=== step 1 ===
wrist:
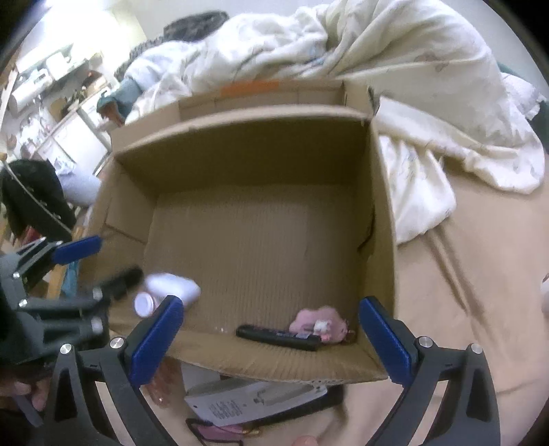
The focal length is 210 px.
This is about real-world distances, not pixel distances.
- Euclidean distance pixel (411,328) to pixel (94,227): 0.347 m.
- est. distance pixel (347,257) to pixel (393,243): 0.100 m.
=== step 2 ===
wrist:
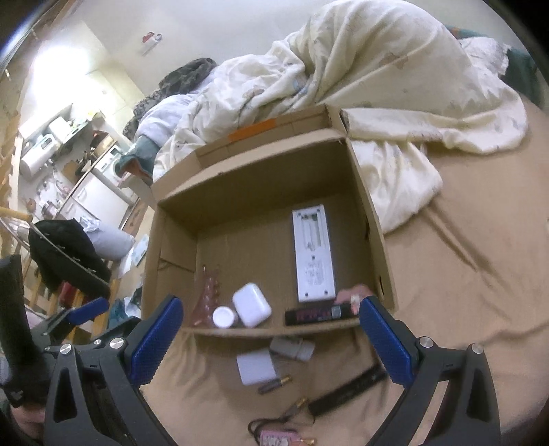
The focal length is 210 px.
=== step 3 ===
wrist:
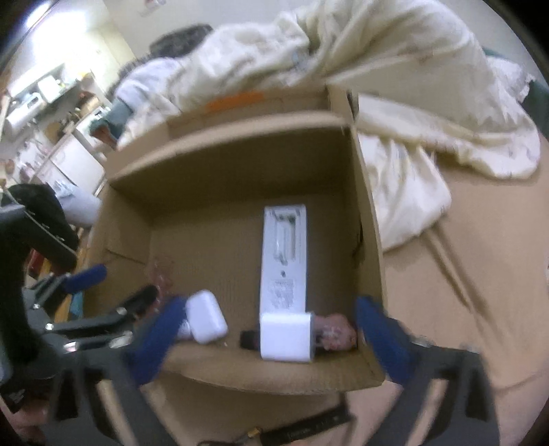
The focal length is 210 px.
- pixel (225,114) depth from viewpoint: 0.300 m.
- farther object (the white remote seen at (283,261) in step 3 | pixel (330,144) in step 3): The white remote seen at (283,261) in step 3.
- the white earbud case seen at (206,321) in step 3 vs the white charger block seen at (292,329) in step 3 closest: The white charger block.
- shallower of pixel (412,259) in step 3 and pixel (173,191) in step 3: Pixel (412,259) in step 3.
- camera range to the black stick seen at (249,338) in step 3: 0.194 m.
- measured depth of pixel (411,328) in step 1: 0.160 m.
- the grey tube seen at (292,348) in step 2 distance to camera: 0.204 m.
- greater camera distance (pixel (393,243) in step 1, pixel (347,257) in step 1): Pixel (347,257) in step 1.
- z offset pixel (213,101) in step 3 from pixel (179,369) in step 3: 0.173 m.
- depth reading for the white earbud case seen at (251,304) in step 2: 0.258 m.
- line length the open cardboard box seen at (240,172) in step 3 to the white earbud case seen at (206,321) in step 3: 0.158 m.
